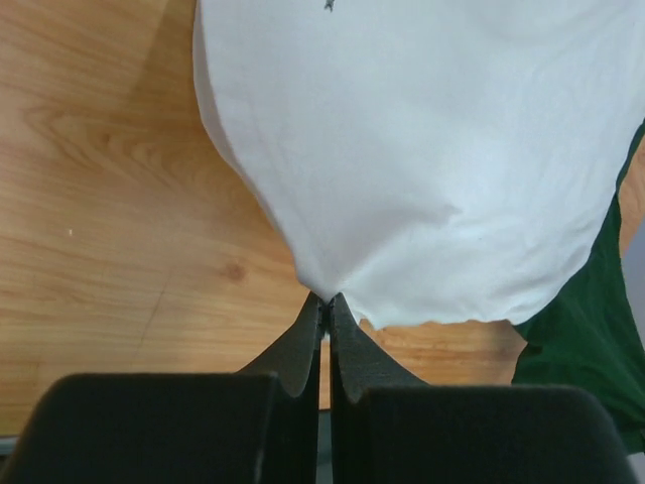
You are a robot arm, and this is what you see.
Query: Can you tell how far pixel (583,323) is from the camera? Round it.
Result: 0.47 meters
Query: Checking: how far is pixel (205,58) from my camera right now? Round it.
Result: 0.20 meters
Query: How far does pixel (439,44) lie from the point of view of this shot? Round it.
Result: 0.28 meters
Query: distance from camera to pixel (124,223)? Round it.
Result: 0.20 meters
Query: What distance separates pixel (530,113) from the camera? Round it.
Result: 0.38 meters
